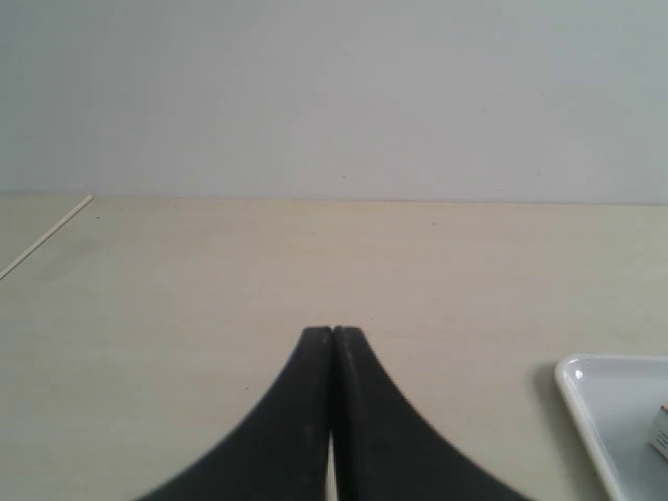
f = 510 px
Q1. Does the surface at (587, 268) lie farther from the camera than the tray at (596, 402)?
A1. Yep

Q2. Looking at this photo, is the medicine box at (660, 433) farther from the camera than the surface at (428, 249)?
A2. Nope

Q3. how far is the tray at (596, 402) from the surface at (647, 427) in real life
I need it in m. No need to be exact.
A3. I'd say 0.03 m.

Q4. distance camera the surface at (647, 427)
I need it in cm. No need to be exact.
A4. I'd estimate 35 cm.

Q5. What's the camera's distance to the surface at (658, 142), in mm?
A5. About 642 mm.

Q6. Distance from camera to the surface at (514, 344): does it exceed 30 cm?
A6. Yep

